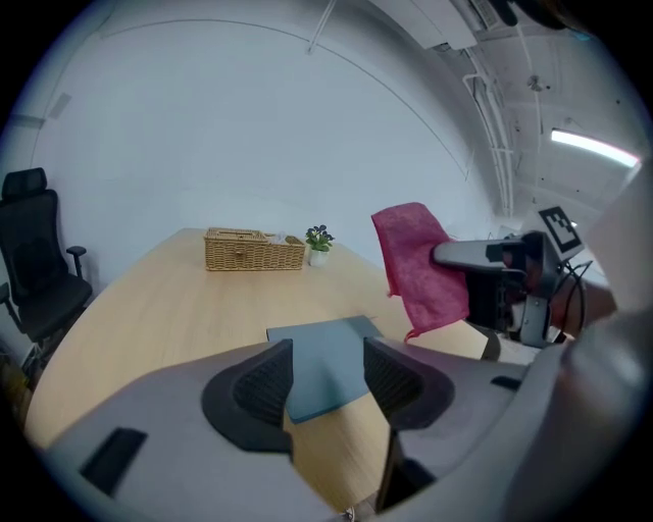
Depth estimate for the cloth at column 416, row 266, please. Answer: 164 millimetres.
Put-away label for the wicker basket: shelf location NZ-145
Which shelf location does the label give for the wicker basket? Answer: The label gives shelf location NZ-145.
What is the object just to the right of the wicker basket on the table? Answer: It is a small potted plant.
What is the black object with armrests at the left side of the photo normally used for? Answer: It is normally used for sitting on.
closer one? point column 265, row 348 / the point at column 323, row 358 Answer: Point column 265, row 348.
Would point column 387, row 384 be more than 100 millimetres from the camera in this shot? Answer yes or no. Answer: No.
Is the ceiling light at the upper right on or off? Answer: The ceiling light is on.
